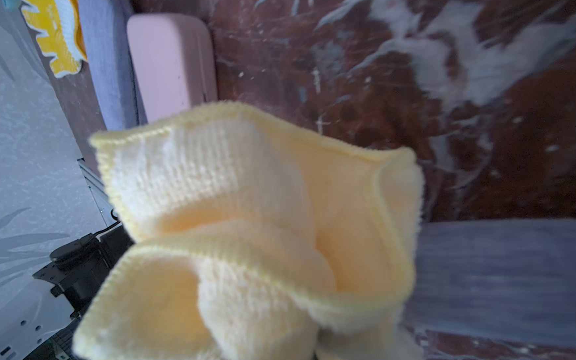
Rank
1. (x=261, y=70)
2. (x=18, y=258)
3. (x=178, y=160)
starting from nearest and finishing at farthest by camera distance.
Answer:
(x=178, y=160) < (x=261, y=70) < (x=18, y=258)

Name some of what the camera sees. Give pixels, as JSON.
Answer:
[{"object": "bunched yellow cloth", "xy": [255, 224]}]

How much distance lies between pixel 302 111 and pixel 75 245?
42.1cm

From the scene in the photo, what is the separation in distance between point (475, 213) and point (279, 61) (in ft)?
0.417

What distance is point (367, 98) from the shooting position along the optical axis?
0.117 metres

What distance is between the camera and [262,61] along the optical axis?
14.1 centimetres

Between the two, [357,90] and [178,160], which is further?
[357,90]

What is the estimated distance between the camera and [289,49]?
129 mm

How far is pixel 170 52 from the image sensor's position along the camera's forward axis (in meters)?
0.141

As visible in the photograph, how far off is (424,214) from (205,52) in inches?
6.56

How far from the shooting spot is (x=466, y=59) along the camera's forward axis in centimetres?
9.3

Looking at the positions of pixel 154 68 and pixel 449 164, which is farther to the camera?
pixel 154 68

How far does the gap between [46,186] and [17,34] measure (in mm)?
314

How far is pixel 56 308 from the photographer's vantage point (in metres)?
0.281

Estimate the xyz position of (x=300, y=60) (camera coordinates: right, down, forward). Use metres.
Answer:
(0.007, -0.064, 0.128)

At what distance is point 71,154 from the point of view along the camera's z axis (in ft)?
1.728

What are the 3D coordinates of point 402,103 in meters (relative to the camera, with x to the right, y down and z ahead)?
(0.054, -0.034, 0.109)

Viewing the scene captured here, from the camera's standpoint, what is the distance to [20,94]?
435 mm
